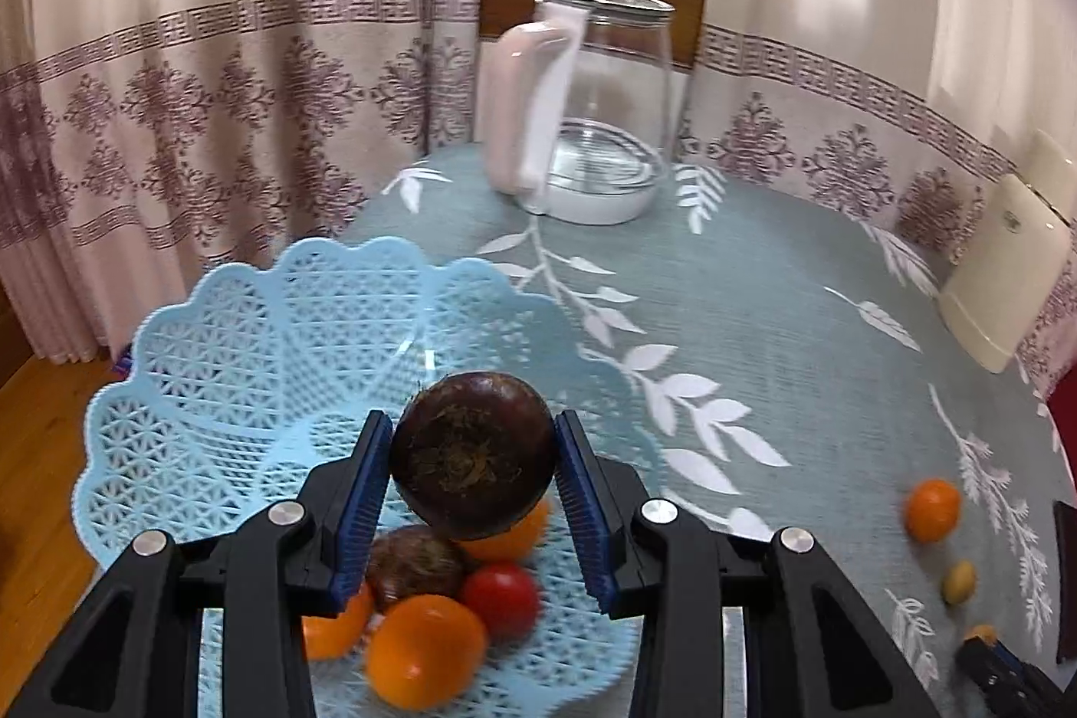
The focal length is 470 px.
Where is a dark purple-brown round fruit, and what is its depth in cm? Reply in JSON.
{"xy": [466, 470], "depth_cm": 10.8}
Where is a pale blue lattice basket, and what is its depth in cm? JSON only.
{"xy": [228, 355], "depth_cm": 19.3}
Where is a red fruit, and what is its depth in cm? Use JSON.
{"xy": [500, 597], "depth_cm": 13.8}
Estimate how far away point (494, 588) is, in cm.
14.0
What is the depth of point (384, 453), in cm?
10.9
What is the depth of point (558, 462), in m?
0.111
